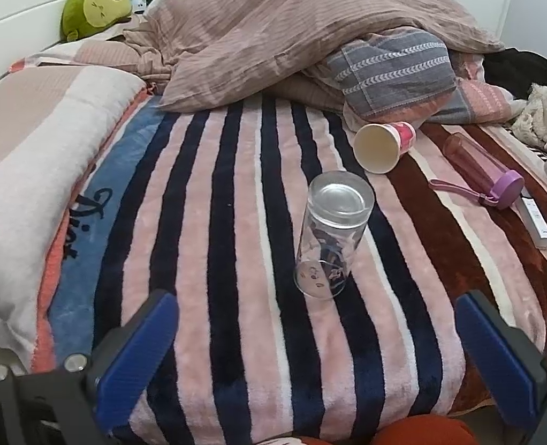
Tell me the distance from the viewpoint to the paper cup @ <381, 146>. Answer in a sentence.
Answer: From the look of it, the paper cup @ <381, 146> is 0.489m from the camera.
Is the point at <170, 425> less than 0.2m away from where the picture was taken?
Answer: no
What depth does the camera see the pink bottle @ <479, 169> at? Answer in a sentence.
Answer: The pink bottle @ <479, 169> appears at a camera distance of 0.500m.
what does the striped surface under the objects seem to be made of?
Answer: It looks like soft fabric, such as a blanket or bedsheet.
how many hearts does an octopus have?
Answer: An octopus has three hearts.
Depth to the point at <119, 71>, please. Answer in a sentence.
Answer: The z-distance from the camera to the point at <119, 71> is 0.637m.
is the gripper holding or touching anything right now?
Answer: No, the gripper's jaws are open and not holding anything.
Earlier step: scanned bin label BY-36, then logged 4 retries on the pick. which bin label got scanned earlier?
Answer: BY-36
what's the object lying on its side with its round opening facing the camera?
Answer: It's a cup with a red and white outside.
